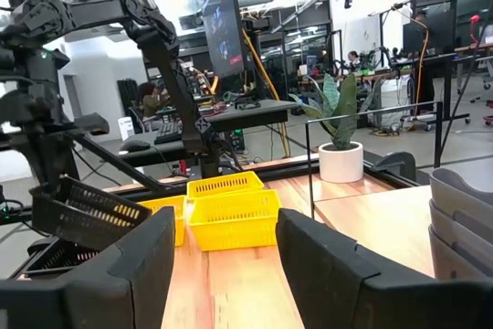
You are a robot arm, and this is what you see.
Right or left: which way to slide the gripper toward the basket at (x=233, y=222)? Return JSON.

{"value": "right"}

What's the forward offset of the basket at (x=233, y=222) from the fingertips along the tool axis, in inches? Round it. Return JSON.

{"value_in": 12}

